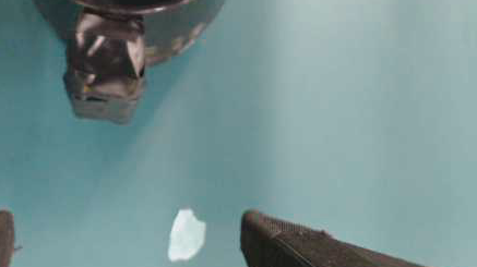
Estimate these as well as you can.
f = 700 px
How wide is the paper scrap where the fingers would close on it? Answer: 1.3 cm
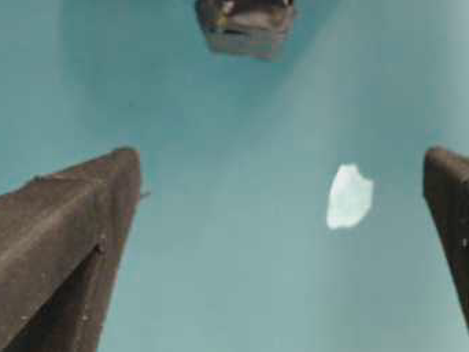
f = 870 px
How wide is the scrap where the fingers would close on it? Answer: 1.3 cm
